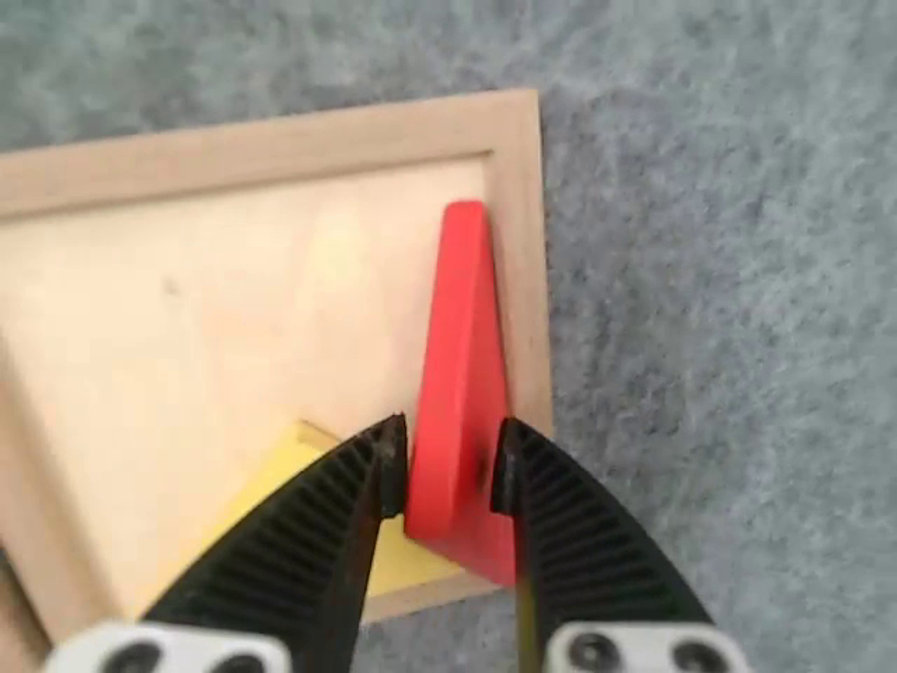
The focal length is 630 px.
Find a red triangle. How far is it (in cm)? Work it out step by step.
Position in the image: (463, 405)
Endpoints: (446, 210), (460, 564)
Span in pixels = √((460 − 446)² + (564 − 210)²) = 354 px
True span ≈ 7.2 cm
Depth = focal length × true span / span in pixels = 630 × 7.2 / 354 = 12.8 cm
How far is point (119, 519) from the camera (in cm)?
14.3
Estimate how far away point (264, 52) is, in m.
0.122
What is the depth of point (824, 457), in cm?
20.0
